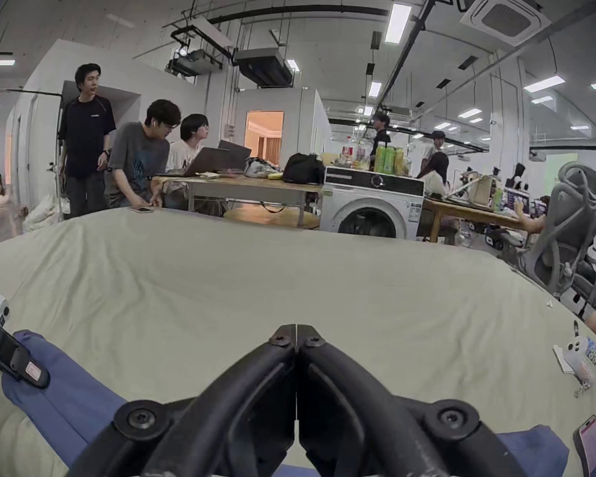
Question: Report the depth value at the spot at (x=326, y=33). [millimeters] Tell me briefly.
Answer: From the lens, the spot at (x=326, y=33) is about 4486 millimeters away.

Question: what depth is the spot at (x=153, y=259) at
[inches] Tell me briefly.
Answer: In this image, the depth of the spot at (x=153, y=259) is roughly 19.7 inches.

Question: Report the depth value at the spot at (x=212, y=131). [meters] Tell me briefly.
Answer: Looking through the camera, the spot at (x=212, y=131) is about 5.305 meters away.

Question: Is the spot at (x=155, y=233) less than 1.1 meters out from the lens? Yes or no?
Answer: Yes.

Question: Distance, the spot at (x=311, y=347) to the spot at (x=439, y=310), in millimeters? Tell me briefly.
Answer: Between the spot at (x=311, y=347) and the spot at (x=439, y=310), the distance is 457 millimeters.

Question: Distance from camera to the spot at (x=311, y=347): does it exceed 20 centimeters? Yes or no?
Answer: No.

